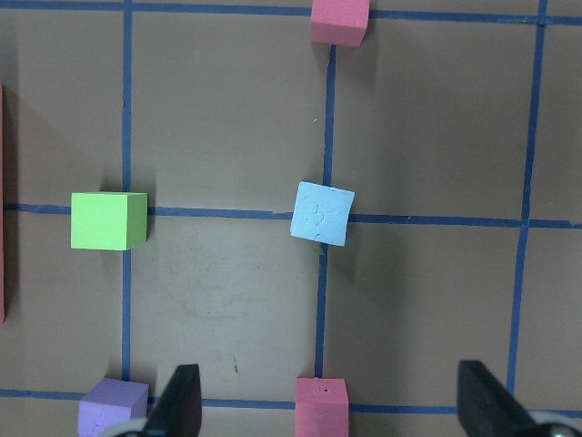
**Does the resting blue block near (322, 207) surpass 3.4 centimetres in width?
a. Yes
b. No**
a

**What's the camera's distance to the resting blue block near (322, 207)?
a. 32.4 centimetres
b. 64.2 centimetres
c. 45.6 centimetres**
c

